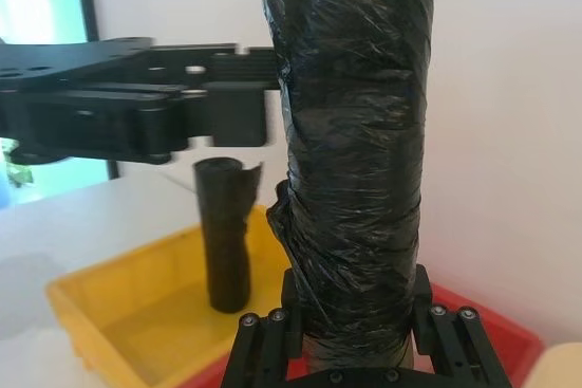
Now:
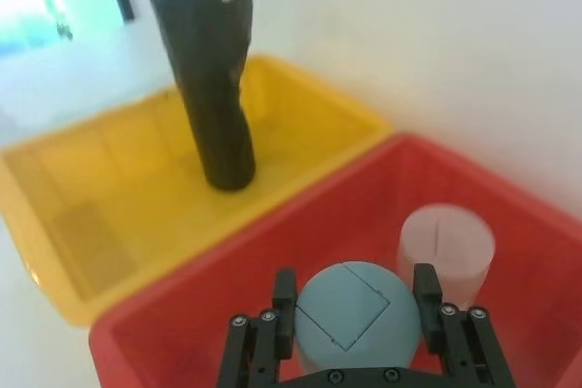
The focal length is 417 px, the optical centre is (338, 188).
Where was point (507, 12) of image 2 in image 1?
[440, 198]
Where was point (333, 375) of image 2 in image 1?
on the gripper
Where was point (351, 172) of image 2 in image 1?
hidden
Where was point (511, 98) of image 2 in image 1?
[451, 254]
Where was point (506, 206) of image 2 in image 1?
hidden
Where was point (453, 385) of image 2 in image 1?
on the gripper
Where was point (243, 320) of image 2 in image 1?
on the gripper
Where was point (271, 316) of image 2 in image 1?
on the gripper
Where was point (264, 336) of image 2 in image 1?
on the gripper
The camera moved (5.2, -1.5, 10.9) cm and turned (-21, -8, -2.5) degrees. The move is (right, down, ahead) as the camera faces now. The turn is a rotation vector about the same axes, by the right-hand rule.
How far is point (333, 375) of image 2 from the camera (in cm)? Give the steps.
Same point in image 1: it moves with the camera, so can't triangulate
Depth ~ 11.0 cm
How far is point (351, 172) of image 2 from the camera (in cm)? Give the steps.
Same point in image 1: hidden, so can't triangulate
Depth ~ 30.0 cm
